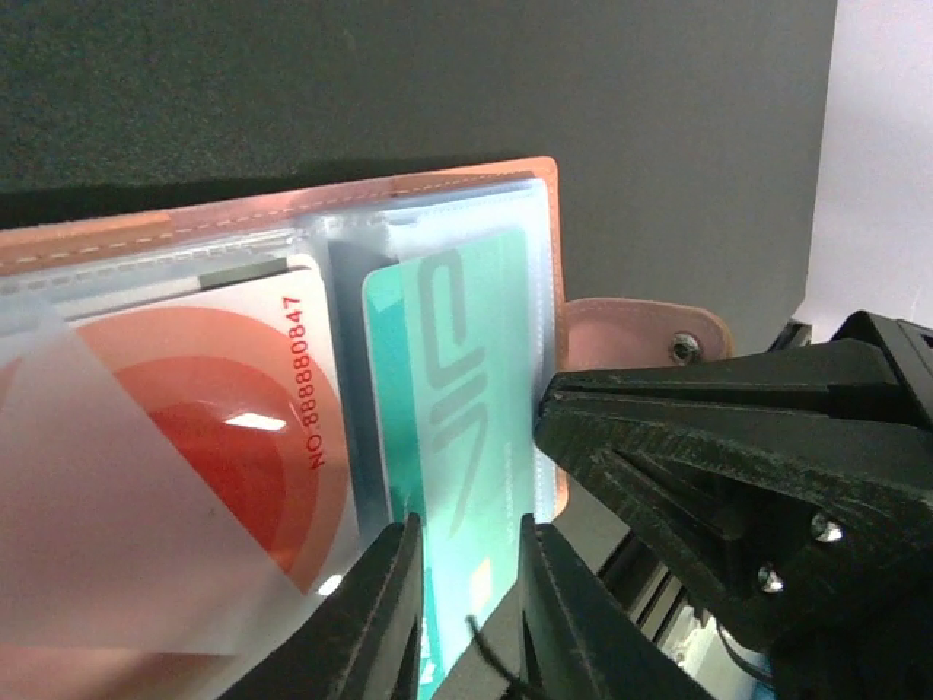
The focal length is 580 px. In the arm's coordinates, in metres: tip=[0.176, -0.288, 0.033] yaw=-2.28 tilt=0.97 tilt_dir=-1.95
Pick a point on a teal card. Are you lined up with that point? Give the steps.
Teal card: at (452, 353)
Going straight down, the gripper lands at: (400, 525)
Error right in the picture ≈ 0.015 m
Error up in the picture ≈ 0.030 m
Picture right, in the arm's axes = (cos(yaw), sin(yaw)) = (cos(-2.28), sin(-2.28)) = (-0.651, -0.759)
Picture up, in the arm's axes = (-sin(yaw), cos(yaw)) = (0.759, -0.651)
Move = error right × picture right + error up × picture up = 0.015 × (-0.651, -0.759) + 0.030 × (0.759, -0.651) = (0.013, -0.031) m
Goal = tip + move = (0.176, -0.288) + (0.013, -0.031) = (0.189, -0.319) m
Length of the move = √(0.013² + (-0.031)²) = 0.034 m
Lined up (within 0.02 m)? 0.034 ≥ 0.02, so no
